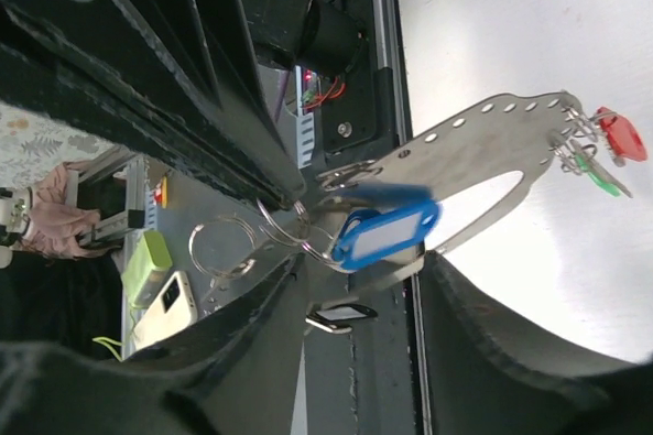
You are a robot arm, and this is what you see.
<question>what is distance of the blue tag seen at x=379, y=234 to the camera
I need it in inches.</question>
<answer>~6.5in</answer>
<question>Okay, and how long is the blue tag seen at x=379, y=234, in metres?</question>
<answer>~0.042m</answer>
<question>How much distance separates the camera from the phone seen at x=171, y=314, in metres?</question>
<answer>~0.633m</answer>
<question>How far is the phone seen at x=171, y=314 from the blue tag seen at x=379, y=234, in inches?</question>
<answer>~21.8in</answer>
